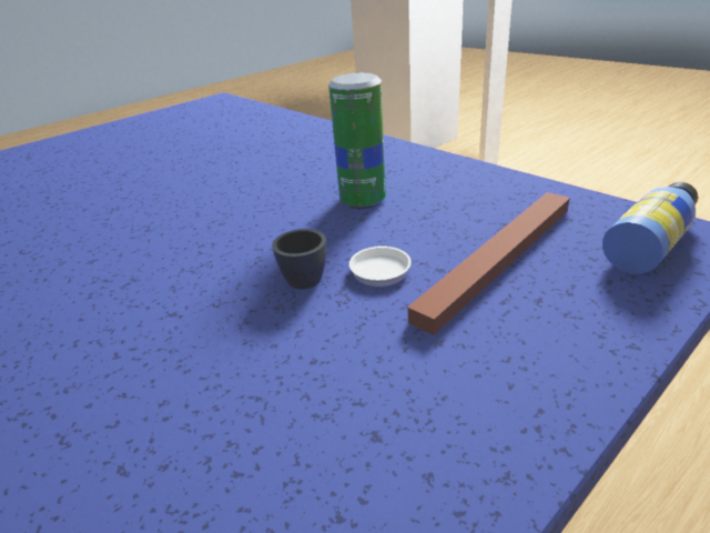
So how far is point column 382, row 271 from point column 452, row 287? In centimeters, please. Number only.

7.3

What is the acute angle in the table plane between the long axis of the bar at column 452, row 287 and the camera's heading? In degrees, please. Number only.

44

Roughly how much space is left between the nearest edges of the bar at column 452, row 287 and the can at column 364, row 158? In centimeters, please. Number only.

14.6

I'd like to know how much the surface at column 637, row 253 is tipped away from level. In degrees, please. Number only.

90

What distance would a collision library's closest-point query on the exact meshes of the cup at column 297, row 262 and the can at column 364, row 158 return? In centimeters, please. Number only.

11.5

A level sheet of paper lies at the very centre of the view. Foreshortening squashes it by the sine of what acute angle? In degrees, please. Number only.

33

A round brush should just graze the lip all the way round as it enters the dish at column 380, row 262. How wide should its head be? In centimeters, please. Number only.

5.1

